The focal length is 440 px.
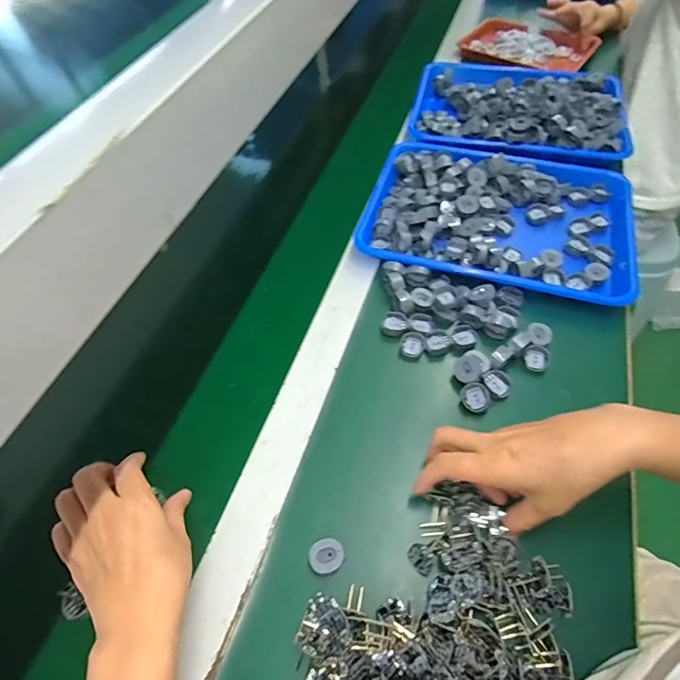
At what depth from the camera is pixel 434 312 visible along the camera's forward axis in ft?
1.653

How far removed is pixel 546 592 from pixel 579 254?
15.39 inches

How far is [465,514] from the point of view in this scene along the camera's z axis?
1.258ft

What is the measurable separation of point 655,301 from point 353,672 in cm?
145.9

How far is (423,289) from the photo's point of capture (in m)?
0.514

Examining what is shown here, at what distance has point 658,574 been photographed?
455mm

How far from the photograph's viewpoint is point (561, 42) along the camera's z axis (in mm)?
860

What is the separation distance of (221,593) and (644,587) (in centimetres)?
42.6

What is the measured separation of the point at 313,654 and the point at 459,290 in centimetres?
37.5

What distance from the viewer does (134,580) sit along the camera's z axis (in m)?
0.297

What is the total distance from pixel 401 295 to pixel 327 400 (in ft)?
0.503

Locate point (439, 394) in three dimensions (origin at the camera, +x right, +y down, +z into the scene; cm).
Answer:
(10.5, 5.8, 46.6)

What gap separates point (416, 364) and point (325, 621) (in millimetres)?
256

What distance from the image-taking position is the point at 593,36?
32.06 inches

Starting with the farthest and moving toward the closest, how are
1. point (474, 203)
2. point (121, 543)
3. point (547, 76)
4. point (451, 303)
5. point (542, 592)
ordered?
point (547, 76)
point (474, 203)
point (451, 303)
point (542, 592)
point (121, 543)

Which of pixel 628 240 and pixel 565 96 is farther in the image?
pixel 565 96

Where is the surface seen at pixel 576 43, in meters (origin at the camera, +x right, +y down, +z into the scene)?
(0.452, -0.566, 0.837)

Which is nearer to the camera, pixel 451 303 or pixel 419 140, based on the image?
pixel 451 303

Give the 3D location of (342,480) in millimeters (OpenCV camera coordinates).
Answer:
(3, 135, 420)

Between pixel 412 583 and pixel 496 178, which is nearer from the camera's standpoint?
pixel 412 583

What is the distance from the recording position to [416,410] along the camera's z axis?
457 millimetres

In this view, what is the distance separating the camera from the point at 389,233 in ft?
1.843

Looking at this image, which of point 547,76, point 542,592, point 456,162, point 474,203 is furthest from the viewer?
point 547,76
